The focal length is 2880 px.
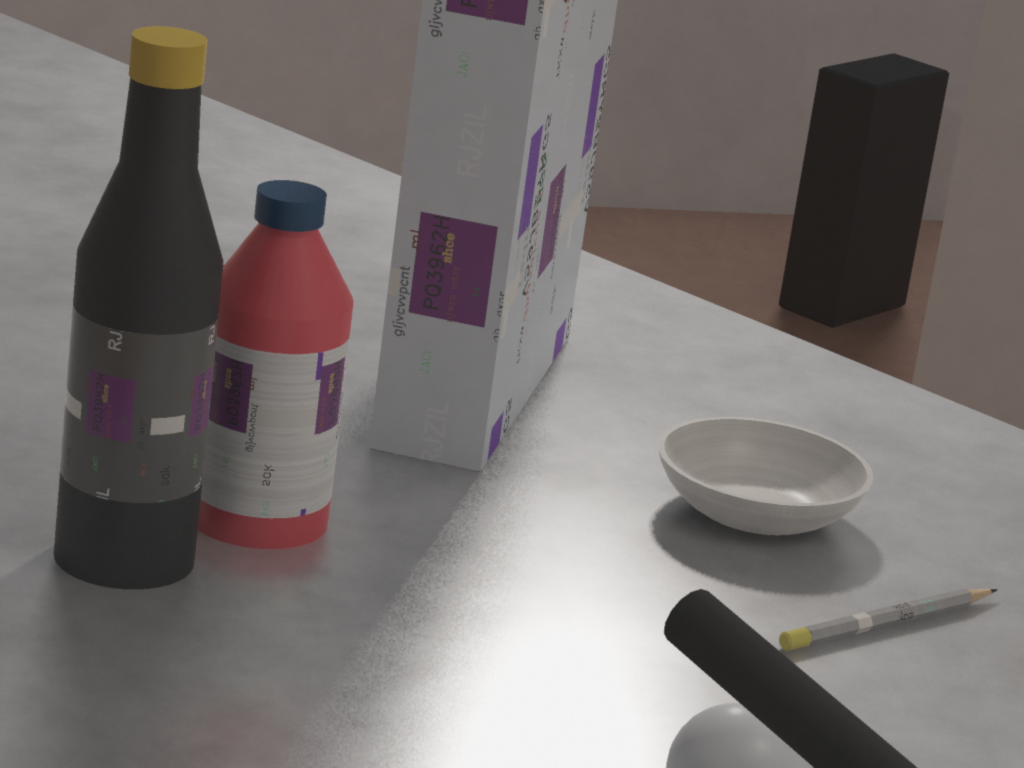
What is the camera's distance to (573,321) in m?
1.577

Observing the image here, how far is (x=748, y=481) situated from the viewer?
1.388 metres

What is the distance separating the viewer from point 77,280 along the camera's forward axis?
117.5cm

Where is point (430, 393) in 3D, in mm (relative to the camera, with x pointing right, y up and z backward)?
(-38, -4, -1359)

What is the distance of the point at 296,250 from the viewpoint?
122.5 cm

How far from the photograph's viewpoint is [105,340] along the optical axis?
1.167 metres

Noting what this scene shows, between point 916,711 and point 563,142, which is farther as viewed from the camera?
point 563,142

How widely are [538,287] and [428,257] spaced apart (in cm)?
10.1

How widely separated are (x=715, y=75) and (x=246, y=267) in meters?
3.467

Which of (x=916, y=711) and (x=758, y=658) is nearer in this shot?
(x=758, y=658)

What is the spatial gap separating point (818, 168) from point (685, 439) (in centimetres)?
289.2

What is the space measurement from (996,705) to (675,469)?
199mm

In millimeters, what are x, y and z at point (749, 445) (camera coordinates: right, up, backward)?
(115, -30, -1398)

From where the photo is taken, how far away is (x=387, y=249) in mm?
1649

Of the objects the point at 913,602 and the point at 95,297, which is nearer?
the point at 95,297

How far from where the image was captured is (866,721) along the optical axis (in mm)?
1181

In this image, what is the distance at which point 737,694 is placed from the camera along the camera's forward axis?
959 millimetres
